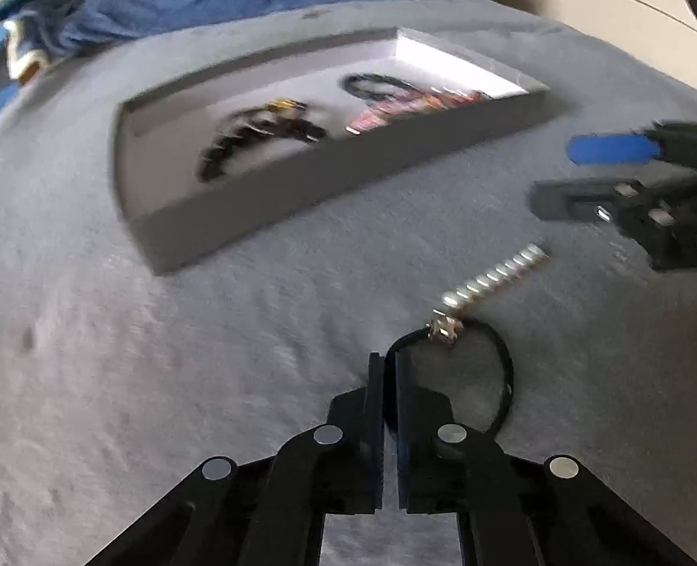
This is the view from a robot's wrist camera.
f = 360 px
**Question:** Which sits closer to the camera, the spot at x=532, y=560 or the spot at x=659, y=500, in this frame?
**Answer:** Closer: the spot at x=532, y=560

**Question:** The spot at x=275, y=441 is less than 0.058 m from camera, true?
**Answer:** nope

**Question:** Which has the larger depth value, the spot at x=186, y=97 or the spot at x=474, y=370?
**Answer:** The farther one is the spot at x=186, y=97.

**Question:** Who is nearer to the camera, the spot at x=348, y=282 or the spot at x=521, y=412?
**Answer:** The spot at x=521, y=412, I think.

